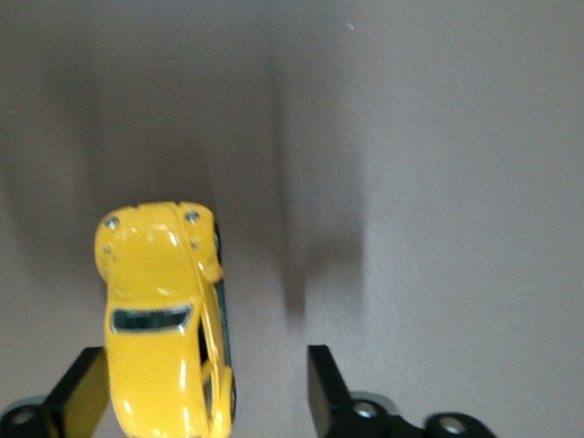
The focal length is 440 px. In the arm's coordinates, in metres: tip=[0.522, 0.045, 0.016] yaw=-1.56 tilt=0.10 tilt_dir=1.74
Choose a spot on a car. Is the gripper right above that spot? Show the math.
Car: pixel (165, 322)
Spot straight below the gripper: (207, 358)
Error right in the picture: about -0.011 m
Error up in the picture: about 0.022 m
Picture right, in the arm's axes = (cos(yaw), sin(yaw)) = (cos(-1.56), sin(-1.56)) = (0.011, -1.000)
Picture up, in the arm's axes = (-sin(yaw), cos(yaw)) = (1.000, 0.011)
Move = error right * picture right + error up * picture up = -0.011 * (0.011, -1.000) + 0.022 * (1.000, 0.011) = (0.022, 0.011) m
Goal = tip + move = (0.522, 0.045) + (0.022, 0.011) = (0.544, 0.056) m
Distance to move = sqrt(0.022^2 + 0.011^2) = 0.025 m
Lined up (within 0.02 m)? 0.025 >= 0.02, so no
